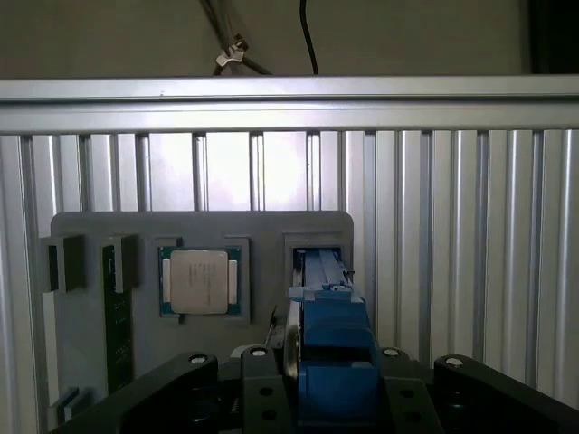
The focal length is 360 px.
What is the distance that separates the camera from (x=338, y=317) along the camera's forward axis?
0.351 ft

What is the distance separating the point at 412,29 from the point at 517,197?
0.95 m

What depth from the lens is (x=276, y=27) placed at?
989 mm

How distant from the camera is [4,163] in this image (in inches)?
9.57

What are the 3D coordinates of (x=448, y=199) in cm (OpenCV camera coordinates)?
(11.2, -1.4, 25.1)

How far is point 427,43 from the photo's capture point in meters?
1.02

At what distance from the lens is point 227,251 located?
22.9 cm

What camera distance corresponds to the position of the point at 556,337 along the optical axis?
10.16 inches

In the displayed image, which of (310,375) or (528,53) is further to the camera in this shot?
(528,53)

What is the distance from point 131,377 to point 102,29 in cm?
109.9

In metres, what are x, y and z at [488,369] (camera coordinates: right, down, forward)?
(0.054, 0.041, 0.096)

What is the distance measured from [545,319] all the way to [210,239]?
0.25m

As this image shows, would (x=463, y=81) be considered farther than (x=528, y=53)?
No

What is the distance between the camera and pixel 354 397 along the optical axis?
0.09 m

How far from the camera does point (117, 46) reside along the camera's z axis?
1.01 metres

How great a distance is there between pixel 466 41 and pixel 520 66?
17.7 centimetres

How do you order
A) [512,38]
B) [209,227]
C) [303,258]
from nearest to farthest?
1. [303,258]
2. [209,227]
3. [512,38]

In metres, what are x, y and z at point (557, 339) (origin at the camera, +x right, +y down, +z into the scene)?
(0.196, 0.089, 0.258)

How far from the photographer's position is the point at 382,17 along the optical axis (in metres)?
1.01

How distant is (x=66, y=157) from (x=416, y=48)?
3.399 ft

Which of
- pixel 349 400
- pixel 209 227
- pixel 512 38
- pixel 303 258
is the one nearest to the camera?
pixel 349 400

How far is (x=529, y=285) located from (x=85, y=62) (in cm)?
118.8
